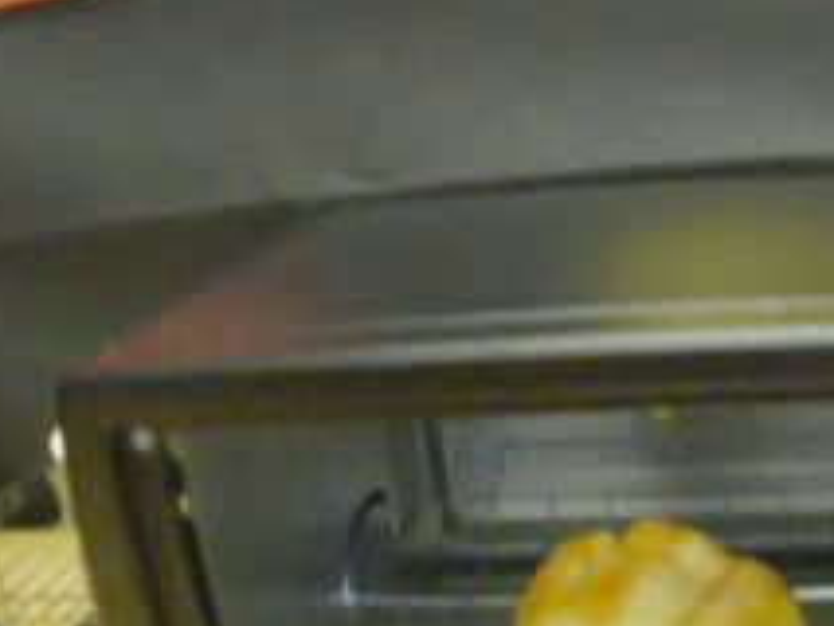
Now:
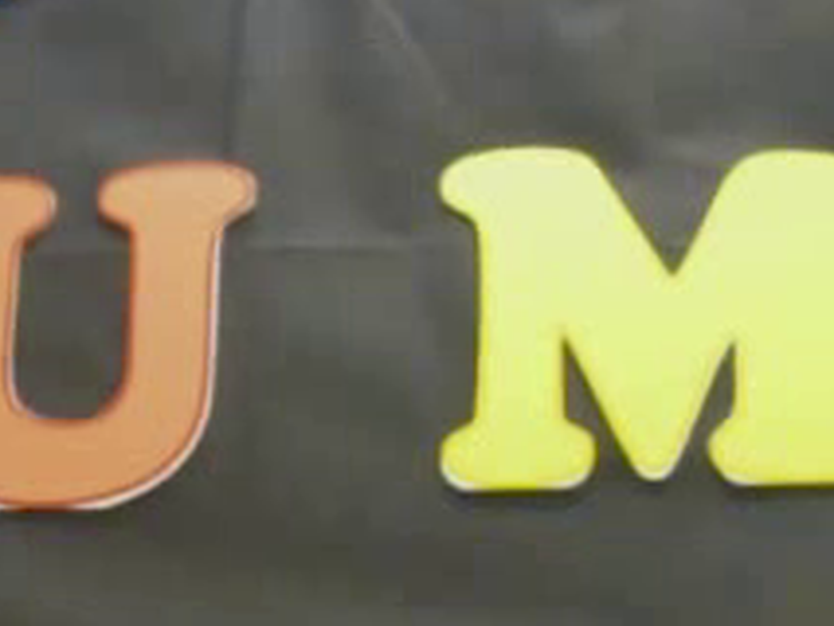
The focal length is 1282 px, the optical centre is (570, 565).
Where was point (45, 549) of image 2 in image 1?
[39, 53]
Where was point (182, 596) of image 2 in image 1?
[224, 81]
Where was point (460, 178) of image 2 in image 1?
out of view
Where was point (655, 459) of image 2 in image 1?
out of view
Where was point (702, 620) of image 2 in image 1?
out of view
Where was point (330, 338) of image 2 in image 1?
out of view
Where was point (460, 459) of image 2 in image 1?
out of view
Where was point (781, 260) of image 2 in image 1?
out of view
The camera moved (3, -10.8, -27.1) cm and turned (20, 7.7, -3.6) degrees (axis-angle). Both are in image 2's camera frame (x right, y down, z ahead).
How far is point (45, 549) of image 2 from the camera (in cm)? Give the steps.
Same point in image 1: (39, 53)
Lens distortion: too large to triangulate
Depth by eye ≈ 93.5 cm
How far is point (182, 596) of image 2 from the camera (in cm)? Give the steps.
Same point in image 1: (224, 81)
Lens distortion: too large to triangulate
Depth by eye ≈ 93.9 cm
